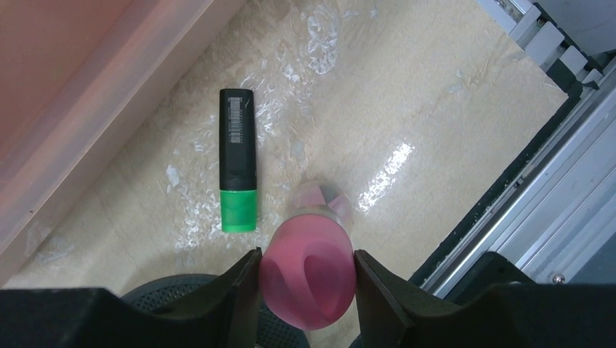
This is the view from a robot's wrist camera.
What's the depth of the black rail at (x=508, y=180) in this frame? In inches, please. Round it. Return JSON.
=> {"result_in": 10}
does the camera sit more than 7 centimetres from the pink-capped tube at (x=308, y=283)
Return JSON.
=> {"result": true}
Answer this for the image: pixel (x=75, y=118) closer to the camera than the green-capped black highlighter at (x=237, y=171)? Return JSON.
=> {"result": true}
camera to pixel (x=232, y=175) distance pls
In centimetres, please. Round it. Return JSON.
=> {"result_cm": 23}
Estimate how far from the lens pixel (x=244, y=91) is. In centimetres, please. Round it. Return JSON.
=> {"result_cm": 22}
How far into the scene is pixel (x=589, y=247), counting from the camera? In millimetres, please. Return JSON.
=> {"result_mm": 270}
